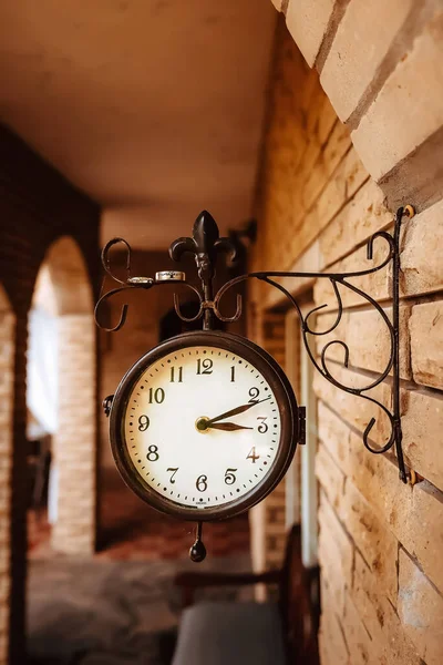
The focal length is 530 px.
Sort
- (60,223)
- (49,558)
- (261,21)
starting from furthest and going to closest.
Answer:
(49,558) > (60,223) > (261,21)

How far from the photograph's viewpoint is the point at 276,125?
251 cm

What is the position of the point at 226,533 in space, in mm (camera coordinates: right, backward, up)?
(55, -5859, -2229)

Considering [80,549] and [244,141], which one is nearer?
[244,141]

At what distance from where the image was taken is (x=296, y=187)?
1967 millimetres

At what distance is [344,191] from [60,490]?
16.0 ft

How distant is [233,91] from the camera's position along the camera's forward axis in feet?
9.18

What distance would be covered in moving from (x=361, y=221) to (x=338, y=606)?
915 millimetres

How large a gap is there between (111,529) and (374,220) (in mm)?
5721

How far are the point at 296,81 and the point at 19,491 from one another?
292cm

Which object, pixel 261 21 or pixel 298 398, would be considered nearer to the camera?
pixel 261 21

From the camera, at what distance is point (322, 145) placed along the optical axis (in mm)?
1402

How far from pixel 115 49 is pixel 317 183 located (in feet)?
4.70

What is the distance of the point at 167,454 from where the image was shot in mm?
916

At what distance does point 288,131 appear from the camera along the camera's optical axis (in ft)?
6.76

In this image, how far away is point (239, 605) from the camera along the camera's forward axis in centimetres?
299

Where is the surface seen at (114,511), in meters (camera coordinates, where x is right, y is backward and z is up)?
(-1.31, -6.48, -2.19)

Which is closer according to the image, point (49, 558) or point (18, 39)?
point (18, 39)

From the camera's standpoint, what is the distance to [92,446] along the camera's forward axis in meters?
5.29

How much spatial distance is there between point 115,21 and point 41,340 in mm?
6807

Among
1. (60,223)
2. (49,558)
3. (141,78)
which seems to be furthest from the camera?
(49,558)

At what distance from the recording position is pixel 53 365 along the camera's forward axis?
8430 millimetres

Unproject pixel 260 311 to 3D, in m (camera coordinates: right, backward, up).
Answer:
(0.30, -4.02, 0.16)
